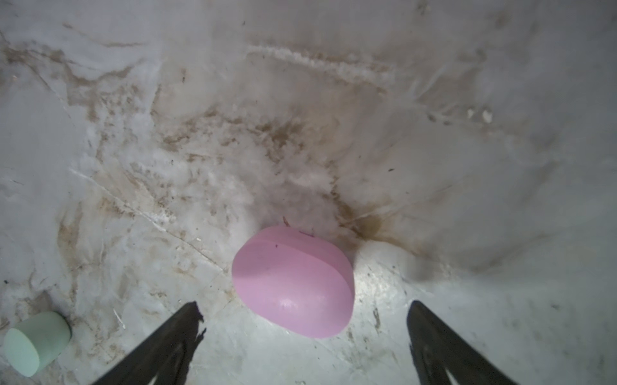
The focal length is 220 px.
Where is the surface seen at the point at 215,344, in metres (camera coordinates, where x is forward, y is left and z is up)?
(0.155, 0.064, -0.104)

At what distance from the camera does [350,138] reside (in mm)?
100

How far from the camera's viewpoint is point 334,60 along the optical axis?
0.10 metres

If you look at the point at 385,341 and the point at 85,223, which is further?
the point at 85,223

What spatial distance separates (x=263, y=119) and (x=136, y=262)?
0.14 meters

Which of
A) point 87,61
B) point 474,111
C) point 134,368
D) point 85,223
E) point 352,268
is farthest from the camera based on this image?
point 85,223

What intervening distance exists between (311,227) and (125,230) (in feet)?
0.45

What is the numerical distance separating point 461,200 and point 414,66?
0.187 feet

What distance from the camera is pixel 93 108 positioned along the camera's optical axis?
0.14 m

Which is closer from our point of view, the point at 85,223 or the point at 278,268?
the point at 278,268

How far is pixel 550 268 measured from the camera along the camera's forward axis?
9.0 cm

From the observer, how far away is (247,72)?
4.18 inches

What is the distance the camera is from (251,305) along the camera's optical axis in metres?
0.11

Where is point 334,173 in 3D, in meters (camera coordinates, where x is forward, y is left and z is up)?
(0.106, -0.015, 0.008)

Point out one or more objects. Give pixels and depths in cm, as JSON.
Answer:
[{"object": "pink oval plastic charging case", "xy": [293, 283], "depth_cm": 9.7}]

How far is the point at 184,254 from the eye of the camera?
144mm

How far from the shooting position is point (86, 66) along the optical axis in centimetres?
13.2

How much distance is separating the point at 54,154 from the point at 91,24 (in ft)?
0.31
